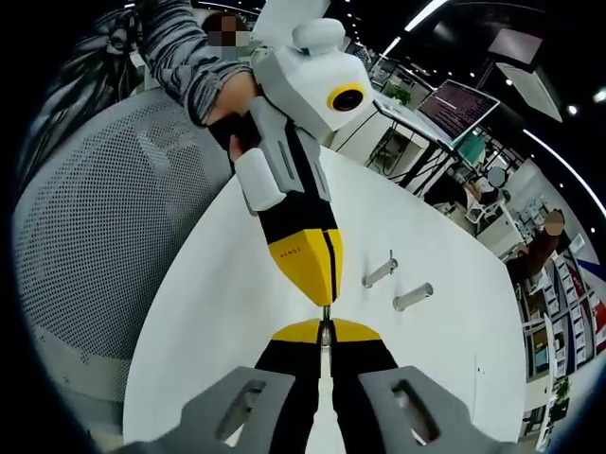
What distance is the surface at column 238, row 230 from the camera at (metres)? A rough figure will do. 0.25 metres.
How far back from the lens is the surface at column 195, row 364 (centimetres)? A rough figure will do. 14 centimetres.
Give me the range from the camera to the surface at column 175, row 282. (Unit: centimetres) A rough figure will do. 18 centimetres.
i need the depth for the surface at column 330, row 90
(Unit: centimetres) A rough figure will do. 10 centimetres.
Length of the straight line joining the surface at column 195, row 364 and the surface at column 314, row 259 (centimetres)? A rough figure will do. 17 centimetres.
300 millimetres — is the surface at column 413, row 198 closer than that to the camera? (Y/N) N.
